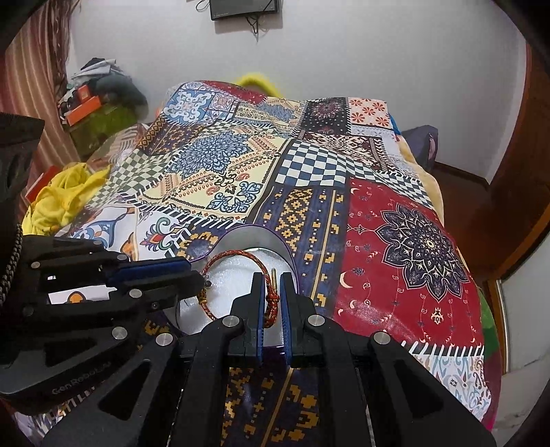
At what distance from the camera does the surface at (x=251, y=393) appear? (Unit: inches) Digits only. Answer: 4.1
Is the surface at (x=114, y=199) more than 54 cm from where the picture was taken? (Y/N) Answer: N.
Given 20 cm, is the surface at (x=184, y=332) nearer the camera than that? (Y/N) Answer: Y.
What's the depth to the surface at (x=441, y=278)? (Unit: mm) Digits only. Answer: 139
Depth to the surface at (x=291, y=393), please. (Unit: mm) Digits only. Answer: 101
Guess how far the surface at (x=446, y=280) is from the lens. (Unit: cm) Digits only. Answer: 13.7
